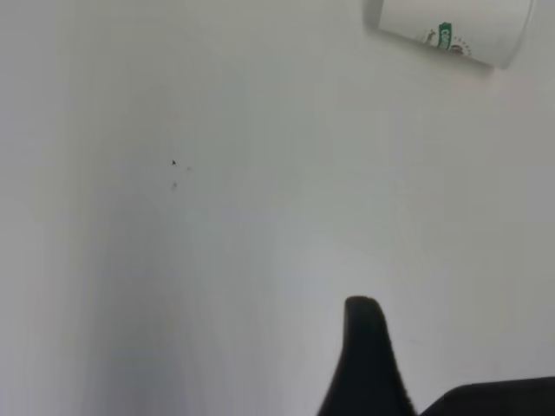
The distance from the camera to the cup near (451, 26) is 47.4 cm.
Pixel (427, 139) sits 50.3 cm from the camera.
The photo places pixel (116, 94) at a depth of 49.0 cm.
The distance from the camera to pixel (155, 69) comes out to 49.8 cm.
Along the camera's viewing axis, pixel (242, 325) is 46.0 cm out.
